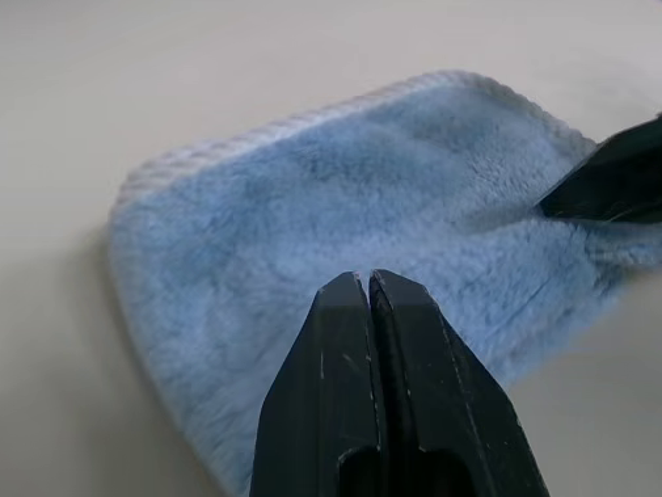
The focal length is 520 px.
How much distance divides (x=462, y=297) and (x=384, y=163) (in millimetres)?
63

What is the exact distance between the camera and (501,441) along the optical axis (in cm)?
6.1

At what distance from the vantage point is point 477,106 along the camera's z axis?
209 mm

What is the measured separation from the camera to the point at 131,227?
0.503ft

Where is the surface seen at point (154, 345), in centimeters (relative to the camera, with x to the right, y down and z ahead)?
(-4.7, 2.6, 13.6)

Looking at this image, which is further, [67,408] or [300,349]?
[67,408]

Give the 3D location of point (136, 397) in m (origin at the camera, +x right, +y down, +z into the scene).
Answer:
(-0.053, 0.041, 0.141)

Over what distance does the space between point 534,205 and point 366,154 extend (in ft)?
0.194

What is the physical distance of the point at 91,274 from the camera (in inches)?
6.74

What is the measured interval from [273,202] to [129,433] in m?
0.077

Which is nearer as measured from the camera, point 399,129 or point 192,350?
point 192,350

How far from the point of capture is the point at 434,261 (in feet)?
0.491

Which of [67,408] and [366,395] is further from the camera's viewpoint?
[67,408]

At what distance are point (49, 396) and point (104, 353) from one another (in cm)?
1.8

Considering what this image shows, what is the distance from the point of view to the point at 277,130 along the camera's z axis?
6.88 inches

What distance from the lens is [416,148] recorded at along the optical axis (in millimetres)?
192

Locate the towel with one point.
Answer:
(331,230)

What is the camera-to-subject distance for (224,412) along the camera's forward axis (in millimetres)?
117
